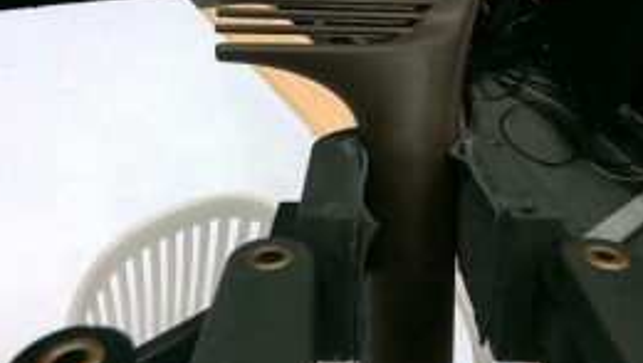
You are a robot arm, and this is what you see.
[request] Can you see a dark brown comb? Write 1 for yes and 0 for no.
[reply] 1
